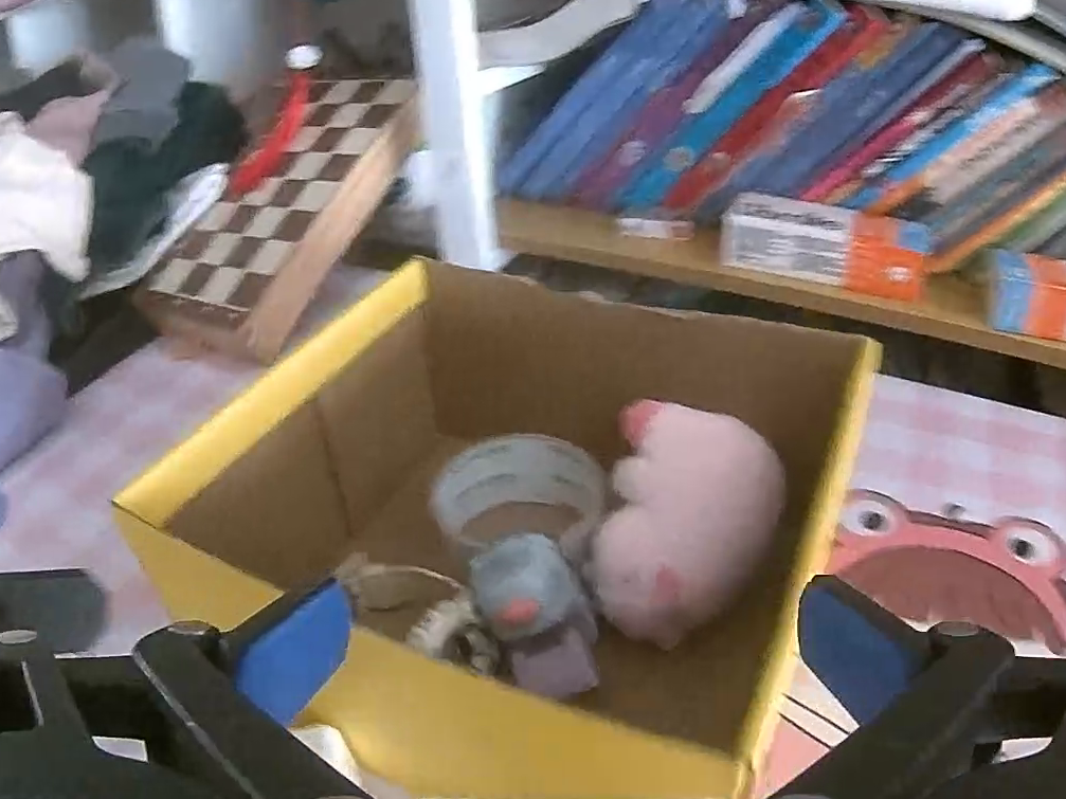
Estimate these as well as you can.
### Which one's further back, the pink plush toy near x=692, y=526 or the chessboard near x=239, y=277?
The chessboard is the farther one.

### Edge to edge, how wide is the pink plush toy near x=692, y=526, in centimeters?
6.9 cm, roughly.

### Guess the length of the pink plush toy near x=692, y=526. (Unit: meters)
Around 0.106 m long.

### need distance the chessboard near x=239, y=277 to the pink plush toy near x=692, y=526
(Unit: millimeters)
Just about 397 mm.

